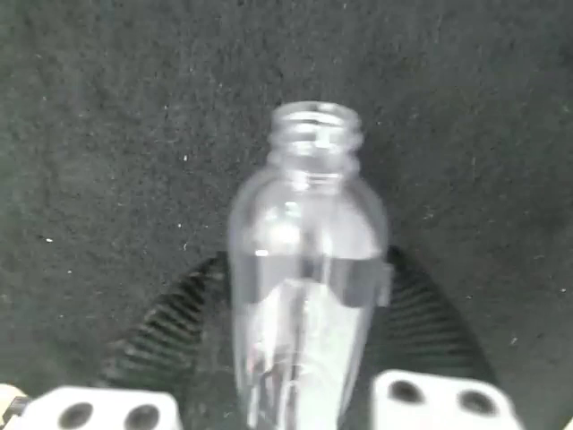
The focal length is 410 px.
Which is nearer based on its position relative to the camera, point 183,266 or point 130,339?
point 130,339

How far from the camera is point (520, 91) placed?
116mm

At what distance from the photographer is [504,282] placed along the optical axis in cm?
14.6

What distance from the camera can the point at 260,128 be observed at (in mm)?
125

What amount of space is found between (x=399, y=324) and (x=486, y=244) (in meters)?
0.061

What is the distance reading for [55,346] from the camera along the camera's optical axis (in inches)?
6.89

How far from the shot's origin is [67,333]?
17.1cm

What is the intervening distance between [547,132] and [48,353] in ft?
0.677

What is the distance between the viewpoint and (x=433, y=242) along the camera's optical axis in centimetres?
14.0

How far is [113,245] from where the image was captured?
15.0 cm

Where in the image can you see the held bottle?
(308, 206)

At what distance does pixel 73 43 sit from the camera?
11.6 cm

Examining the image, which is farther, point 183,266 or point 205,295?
point 183,266

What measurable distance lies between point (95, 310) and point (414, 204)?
12.9cm

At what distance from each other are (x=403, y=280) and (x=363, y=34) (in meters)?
0.068

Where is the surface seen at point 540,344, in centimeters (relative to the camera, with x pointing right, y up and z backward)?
(10.1, -5.2, -15.9)

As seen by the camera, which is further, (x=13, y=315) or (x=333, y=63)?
(x=13, y=315)

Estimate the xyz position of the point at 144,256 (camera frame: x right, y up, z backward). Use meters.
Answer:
(-0.050, -0.017, -0.151)
